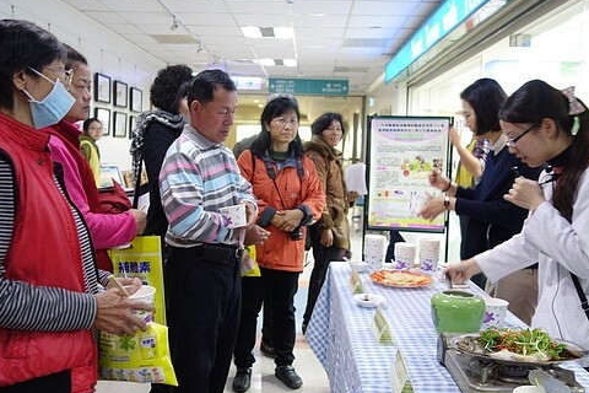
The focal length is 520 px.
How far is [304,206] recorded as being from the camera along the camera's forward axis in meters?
2.68

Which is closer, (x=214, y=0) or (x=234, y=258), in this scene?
(x=234, y=258)

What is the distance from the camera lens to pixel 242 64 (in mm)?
9861

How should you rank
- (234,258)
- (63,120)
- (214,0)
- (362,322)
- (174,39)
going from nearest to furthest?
(63,120), (362,322), (234,258), (214,0), (174,39)

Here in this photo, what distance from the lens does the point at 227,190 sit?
6.21 feet

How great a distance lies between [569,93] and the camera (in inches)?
57.7

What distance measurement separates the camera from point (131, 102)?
806 centimetres

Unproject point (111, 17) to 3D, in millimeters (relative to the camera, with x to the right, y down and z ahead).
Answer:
(-2219, -2159, 6379)

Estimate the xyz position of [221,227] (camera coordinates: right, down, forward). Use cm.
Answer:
(-24, 11, 176)

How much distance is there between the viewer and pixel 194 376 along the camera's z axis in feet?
5.89

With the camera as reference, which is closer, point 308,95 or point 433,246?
point 433,246

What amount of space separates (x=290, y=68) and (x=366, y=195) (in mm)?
6943

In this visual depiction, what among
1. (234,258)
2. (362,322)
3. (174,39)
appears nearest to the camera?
(362,322)

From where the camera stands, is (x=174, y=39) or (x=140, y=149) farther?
(x=174, y=39)

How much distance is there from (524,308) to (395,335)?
81 centimetres

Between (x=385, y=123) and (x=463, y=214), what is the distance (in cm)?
153

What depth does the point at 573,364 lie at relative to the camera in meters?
1.30

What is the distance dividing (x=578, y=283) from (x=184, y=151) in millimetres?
1235

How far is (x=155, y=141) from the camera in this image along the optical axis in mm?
2035

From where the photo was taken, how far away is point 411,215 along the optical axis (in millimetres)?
3636

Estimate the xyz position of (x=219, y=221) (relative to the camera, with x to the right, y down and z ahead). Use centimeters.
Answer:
(-25, 8, 175)

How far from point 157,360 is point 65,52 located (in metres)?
0.72

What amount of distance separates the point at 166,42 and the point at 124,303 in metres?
7.37
